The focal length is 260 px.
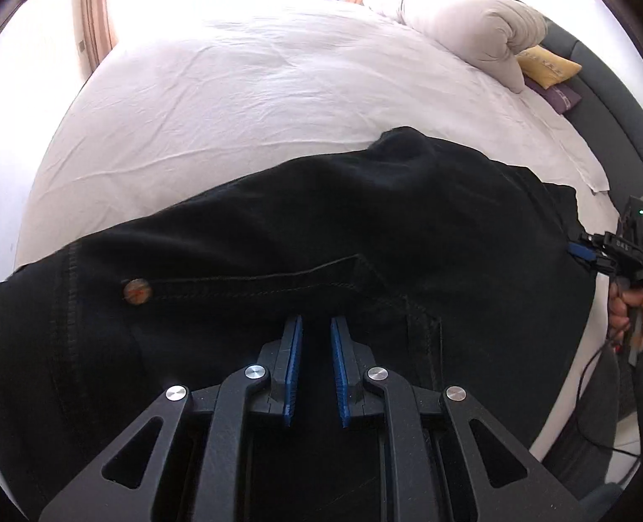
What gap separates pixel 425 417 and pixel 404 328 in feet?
0.227

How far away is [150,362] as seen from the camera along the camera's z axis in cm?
9.7

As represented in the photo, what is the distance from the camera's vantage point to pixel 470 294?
149mm

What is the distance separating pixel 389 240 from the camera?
14.8 centimetres

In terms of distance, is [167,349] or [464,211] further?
[464,211]

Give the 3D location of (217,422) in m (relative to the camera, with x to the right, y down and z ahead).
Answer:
(-0.028, 0.044, 0.057)

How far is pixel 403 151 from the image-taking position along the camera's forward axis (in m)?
0.180

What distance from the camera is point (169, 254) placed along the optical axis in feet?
0.367

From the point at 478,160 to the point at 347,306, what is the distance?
0.630 feet

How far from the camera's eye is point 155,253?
0.110m

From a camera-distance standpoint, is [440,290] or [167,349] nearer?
[167,349]

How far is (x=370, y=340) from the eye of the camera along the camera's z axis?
12.8 centimetres

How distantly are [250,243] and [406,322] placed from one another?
9.3 centimetres

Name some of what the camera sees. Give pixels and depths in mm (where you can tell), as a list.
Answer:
- grey headboard [614, 99]
- white bed [247, 81]
- rolled white duvet [476, 27]
- metal button [137, 290]: 104 mm

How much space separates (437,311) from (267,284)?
98 mm

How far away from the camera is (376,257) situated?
0.472 ft

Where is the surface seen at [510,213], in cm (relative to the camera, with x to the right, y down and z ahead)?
(17.1, -4.2, 18.6)
